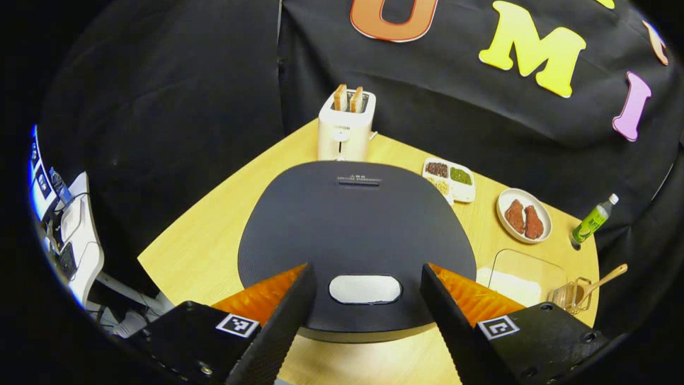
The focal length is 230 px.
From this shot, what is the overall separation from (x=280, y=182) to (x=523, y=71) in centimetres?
72.2

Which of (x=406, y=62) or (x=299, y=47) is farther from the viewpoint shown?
(x=299, y=47)

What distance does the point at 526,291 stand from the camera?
0.285 metres

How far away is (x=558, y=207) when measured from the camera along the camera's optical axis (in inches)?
22.19

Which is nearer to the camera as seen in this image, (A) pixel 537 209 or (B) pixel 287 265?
(B) pixel 287 265

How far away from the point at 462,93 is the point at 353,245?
0.649 m

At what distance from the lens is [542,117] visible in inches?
18.15

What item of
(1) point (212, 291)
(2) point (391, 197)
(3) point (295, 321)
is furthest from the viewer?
(1) point (212, 291)

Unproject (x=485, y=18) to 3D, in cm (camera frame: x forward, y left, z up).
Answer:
(35.6, -38.4, 56.6)

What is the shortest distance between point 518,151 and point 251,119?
1004 mm

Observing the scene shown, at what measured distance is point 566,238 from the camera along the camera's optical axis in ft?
1.234

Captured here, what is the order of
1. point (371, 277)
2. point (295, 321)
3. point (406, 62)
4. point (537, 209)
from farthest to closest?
point (406, 62) > point (537, 209) > point (371, 277) > point (295, 321)

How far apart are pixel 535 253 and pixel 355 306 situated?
18.62 inches

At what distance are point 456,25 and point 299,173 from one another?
661 millimetres

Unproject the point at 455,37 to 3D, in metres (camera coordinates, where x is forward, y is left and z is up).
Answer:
(0.451, -0.313, 0.516)

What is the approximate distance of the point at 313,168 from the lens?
0.854ft

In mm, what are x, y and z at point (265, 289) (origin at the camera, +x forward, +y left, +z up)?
(119, 47, -66)

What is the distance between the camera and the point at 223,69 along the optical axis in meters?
0.587

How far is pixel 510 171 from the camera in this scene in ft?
2.073

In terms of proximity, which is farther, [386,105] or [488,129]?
[386,105]

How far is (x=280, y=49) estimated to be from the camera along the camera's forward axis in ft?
2.258

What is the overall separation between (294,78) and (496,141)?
0.805 metres

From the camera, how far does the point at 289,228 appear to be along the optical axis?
0.197 meters
